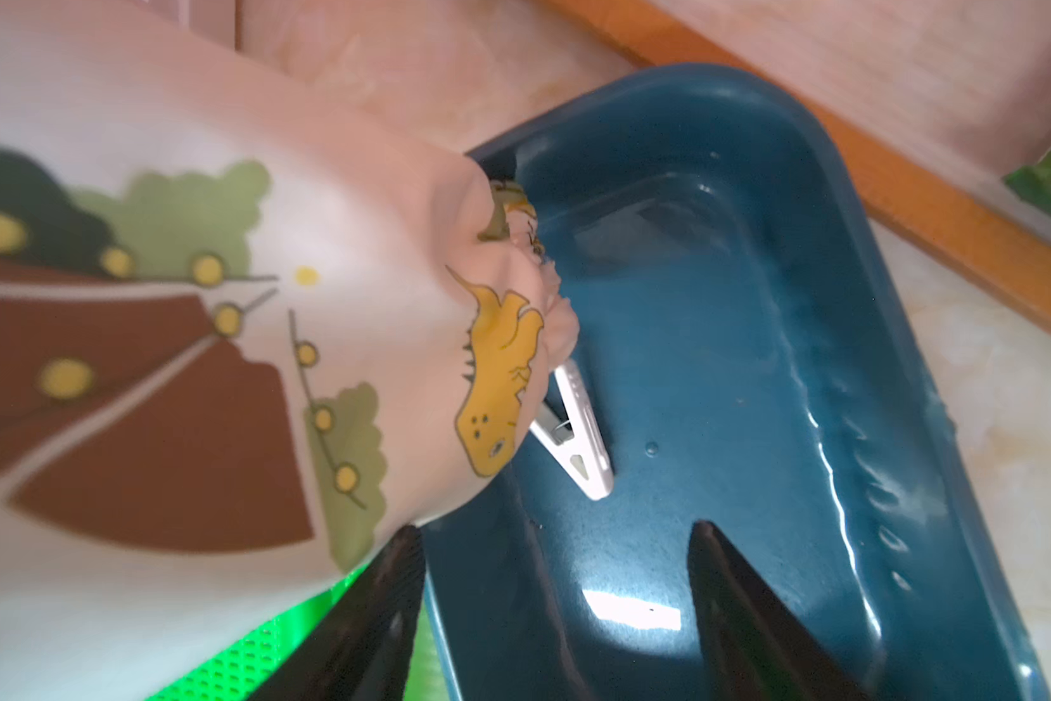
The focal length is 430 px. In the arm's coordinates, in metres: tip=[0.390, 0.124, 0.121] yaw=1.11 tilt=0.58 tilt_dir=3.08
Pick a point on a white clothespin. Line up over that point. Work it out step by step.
White clothespin: at (582, 440)
Going straight down, the gripper lands at: (609, 441)
Gap right in the picture ≈ -0.010 m
Gap up in the picture ≈ 0.003 m
Picture right, in the arm's axes = (cos(yaw), sin(yaw)) = (cos(1.11), sin(1.11)) = (0.445, 0.896)
Picture up, in the arm's axes = (-sin(yaw), cos(yaw)) = (-0.896, 0.445)
Move = gap right × picture right + gap up × picture up = -0.010 × (0.445, 0.896) + 0.003 × (-0.896, 0.445) = (-0.007, -0.008) m
Target = tip + move = (0.390, 0.124) + (-0.007, -0.008) = (0.383, 0.116) m
Length of the move = √((-0.007)² + (-0.008)²) = 0.011 m
Lined up already (within 0.02 m)? 0.011 < 0.02, so yes
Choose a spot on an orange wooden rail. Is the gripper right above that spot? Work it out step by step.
Orange wooden rail: at (927, 203)
Going straight down, the gripper lands at: (609, 441)
Gap right in the picture ≈ 0.117 m
Gap up in the picture ≈ 0.090 m
Picture right, in the arm's axes = (cos(yaw), sin(yaw)) = (cos(1.11), sin(1.11)) = (0.445, 0.896)
Picture up, in the arm's axes = (-sin(yaw), cos(yaw)) = (-0.896, 0.445)
Move = gap right × picture right + gap up × picture up = 0.117 × (0.445, 0.896) + 0.090 × (-0.896, 0.445) = (-0.029, 0.145) m
Target = tip + move = (0.390, 0.124) + (-0.029, 0.145) = (0.361, 0.269) m
Length of the move = √((-0.029)² + 0.145²) = 0.148 m
Lined up (within 0.02 m)? 0.148 ≥ 0.02, so no
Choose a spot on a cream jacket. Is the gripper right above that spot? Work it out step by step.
Cream jacket: at (336, 203)
Going straight down, the gripper lands at: (609, 441)
Gap right in the picture ≈ -0.030 m
Gap up in the picture ≈ 0.065 m
Picture right, in the arm's axes = (cos(yaw), sin(yaw)) = (cos(1.11), sin(1.11)) = (0.445, 0.896)
Picture up, in the arm's axes = (-sin(yaw), cos(yaw)) = (-0.896, 0.445)
Move = gap right × picture right + gap up × picture up = -0.030 × (0.445, 0.896) + 0.065 × (-0.896, 0.445) = (-0.072, 0.002) m
Target = tip + move = (0.390, 0.124) + (-0.072, 0.002) = (0.318, 0.126) m
Length of the move = √((-0.072)² + 0.002²) = 0.072 m
Lined up (within 0.02 m)? 0.072 ≥ 0.02, so no
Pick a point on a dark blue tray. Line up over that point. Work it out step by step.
Dark blue tray: at (861, 309)
Going straight down, the gripper lands at: (609, 441)
Gap right in the picture ≈ 0.082 m
Gap up in the picture ≈ 0.052 m
Picture right, in the arm's axes = (cos(yaw), sin(yaw)) = (cos(1.11), sin(1.11)) = (0.445, 0.896)
Picture up, in the arm's axes = (-sin(yaw), cos(yaw)) = (-0.896, 0.445)
Move = gap right × picture right + gap up × picture up = 0.082 × (0.445, 0.896) + 0.052 × (-0.896, 0.445) = (-0.010, 0.097) m
Target = tip + move = (0.390, 0.124) + (-0.010, 0.097) = (0.380, 0.221) m
Length of the move = √((-0.010)² + 0.097²) = 0.098 m
Lined up already (within 0.02 m)? 0.098 ≥ 0.02, so no
